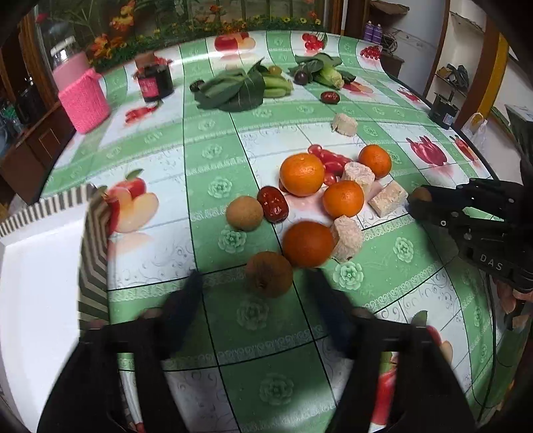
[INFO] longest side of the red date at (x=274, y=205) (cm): 2.7
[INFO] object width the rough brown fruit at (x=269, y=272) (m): 0.024
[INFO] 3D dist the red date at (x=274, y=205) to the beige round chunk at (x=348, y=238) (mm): 53
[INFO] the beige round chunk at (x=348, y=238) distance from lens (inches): 4.7
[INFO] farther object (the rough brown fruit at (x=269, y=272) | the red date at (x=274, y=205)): red date
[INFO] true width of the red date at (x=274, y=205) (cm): 1.7
